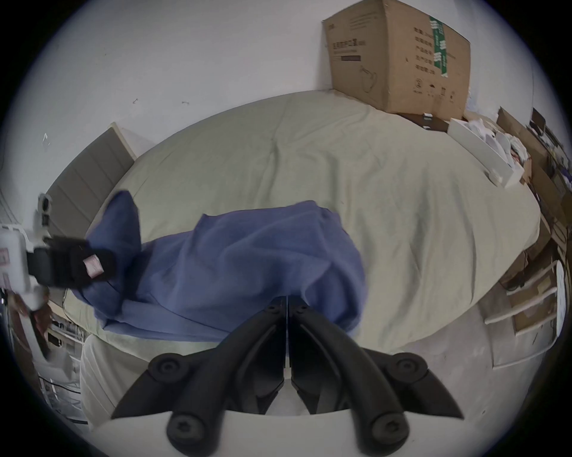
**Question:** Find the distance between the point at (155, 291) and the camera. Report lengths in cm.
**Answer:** 17.7 cm.

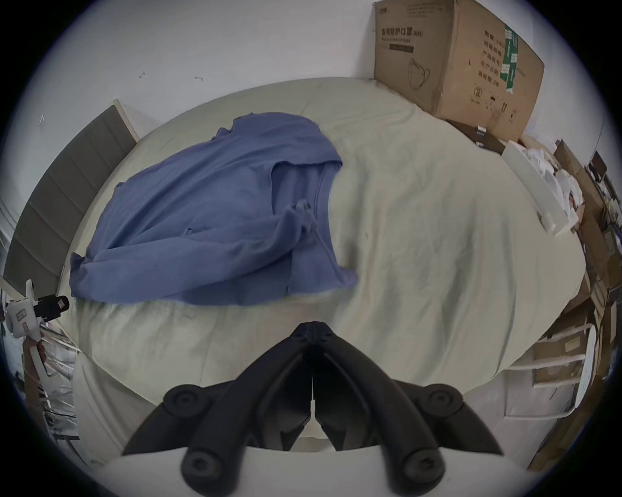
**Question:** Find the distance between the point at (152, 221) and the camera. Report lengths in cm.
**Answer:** 22.8 cm.

